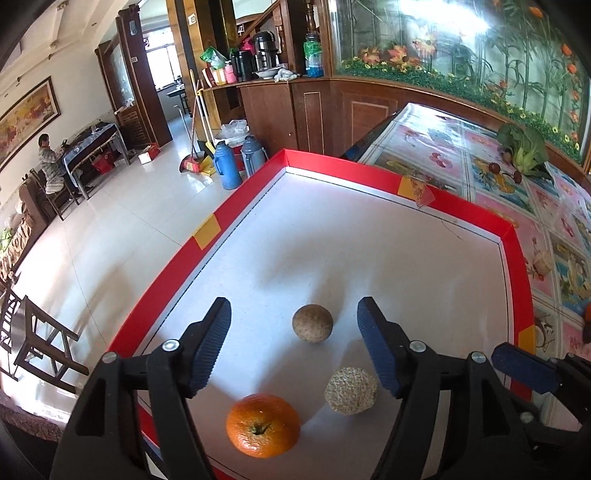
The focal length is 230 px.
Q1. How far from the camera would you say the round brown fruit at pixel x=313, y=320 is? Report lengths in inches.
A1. About 4.6 inches.

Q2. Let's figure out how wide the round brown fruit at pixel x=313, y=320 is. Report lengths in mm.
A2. About 23 millimetres.

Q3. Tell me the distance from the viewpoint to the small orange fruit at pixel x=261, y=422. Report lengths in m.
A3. About 0.074 metres.

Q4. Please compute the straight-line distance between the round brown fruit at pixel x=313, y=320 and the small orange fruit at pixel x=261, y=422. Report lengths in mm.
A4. About 60 millimetres.

